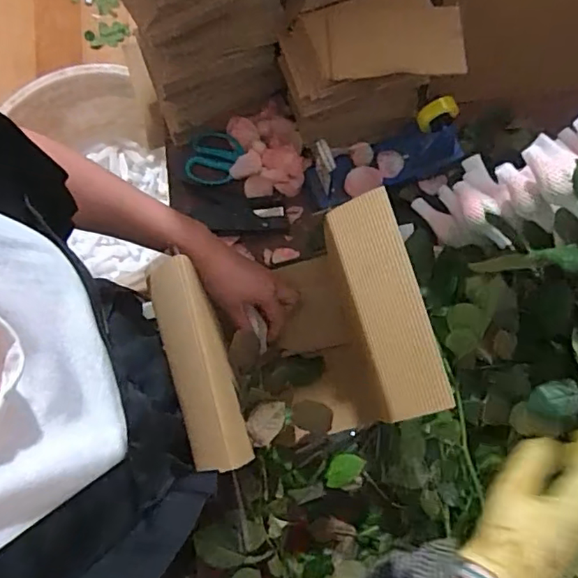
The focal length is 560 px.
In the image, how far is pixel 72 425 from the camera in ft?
0.98

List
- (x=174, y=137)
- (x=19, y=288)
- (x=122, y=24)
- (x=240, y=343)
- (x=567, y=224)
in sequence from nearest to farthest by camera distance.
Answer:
1. (x=19, y=288)
2. (x=567, y=224)
3. (x=240, y=343)
4. (x=174, y=137)
5. (x=122, y=24)

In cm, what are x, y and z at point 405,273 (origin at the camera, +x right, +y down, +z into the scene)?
(10.9, -1.4, 52.1)

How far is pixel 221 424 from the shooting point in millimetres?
530

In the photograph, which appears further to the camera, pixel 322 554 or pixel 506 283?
pixel 322 554

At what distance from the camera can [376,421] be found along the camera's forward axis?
664 millimetres

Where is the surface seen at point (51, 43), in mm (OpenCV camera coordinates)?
(-801, -827, 1881)

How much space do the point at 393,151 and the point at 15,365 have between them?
22.95 inches

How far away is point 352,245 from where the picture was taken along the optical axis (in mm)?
551

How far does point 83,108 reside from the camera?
58.61 inches

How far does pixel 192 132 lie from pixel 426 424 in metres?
0.48

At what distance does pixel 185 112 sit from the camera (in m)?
0.72

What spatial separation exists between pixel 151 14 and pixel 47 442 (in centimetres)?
44.9

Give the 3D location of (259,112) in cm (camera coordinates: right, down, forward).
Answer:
(-4.1, -24.7, 77.9)

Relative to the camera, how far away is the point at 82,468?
0.28m

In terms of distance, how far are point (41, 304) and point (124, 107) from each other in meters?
1.30

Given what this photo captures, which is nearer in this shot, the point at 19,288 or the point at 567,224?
the point at 19,288

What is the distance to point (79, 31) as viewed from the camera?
183.9 cm

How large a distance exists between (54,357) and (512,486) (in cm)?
35.2

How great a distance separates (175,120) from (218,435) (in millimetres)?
423

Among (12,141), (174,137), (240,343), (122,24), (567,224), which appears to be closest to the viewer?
(12,141)

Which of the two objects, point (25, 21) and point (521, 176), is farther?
point (25, 21)

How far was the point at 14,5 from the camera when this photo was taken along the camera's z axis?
6.189ft
